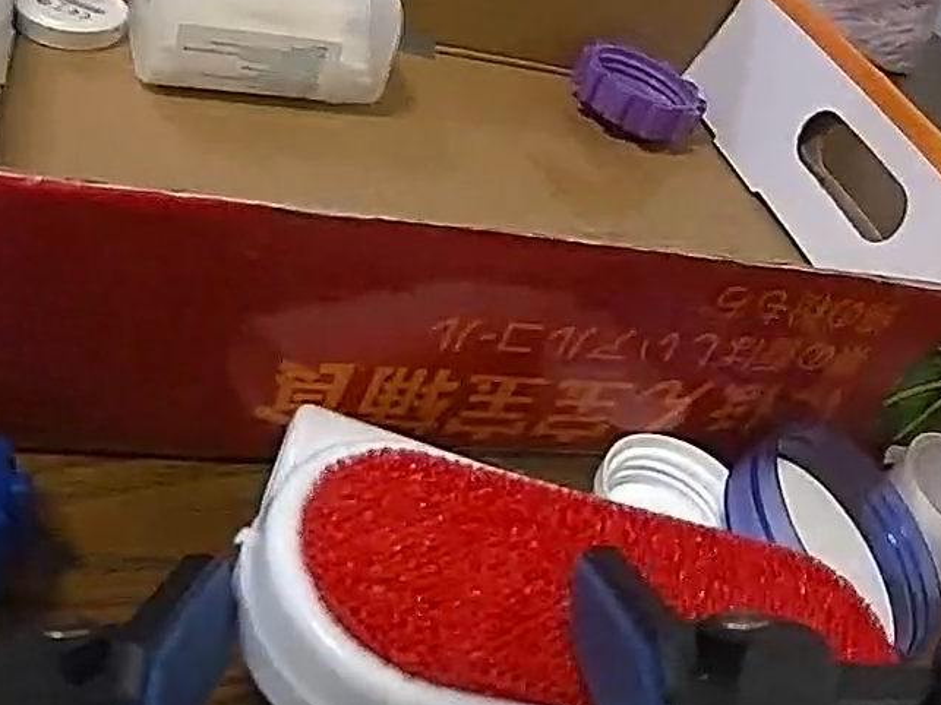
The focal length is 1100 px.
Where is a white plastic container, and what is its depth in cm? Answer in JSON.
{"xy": [286, 16], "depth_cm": 34.2}
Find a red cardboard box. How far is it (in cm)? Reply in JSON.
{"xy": [75, 253], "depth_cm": 18.9}
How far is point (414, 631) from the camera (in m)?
0.153
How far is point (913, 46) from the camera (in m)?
0.629
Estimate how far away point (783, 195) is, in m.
0.402
